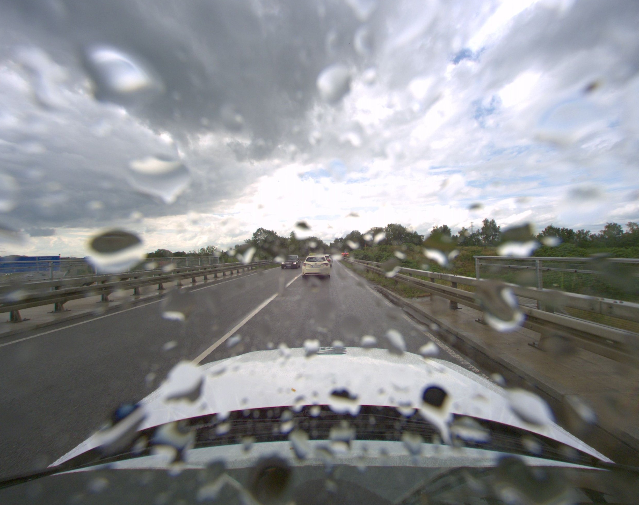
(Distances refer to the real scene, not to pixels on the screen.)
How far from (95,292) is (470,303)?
9786mm

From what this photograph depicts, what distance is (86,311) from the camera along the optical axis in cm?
680

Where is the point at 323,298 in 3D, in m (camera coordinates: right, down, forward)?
(0.16, 1.57, 8.62)

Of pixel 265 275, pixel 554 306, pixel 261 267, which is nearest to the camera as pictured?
pixel 554 306

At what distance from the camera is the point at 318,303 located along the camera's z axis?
7.71m

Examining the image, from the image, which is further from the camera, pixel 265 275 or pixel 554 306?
pixel 265 275

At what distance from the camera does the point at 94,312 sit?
676 centimetres

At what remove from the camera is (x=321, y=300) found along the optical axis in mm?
8291

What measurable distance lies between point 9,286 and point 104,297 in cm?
239

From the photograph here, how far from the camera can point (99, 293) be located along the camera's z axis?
7518 mm

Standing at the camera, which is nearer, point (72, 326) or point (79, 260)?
point (72, 326)

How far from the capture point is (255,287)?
11805 mm

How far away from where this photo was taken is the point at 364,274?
17.1 metres

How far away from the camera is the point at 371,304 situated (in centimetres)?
751

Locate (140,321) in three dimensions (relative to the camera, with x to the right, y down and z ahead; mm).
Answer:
(-3755, 1427, 5334)

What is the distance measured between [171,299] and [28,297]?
3.46 metres

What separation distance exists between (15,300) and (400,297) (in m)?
9.67

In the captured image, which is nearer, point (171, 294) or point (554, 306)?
point (554, 306)

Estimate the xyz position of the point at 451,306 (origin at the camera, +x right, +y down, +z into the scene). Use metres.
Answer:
(3.31, 1.33, 6.25)

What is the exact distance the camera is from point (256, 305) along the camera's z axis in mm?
7618

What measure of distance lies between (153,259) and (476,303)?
16.4 m

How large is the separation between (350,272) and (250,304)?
43.1ft

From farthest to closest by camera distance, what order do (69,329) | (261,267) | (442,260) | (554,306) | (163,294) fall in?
(442,260) > (261,267) > (163,294) > (69,329) > (554,306)
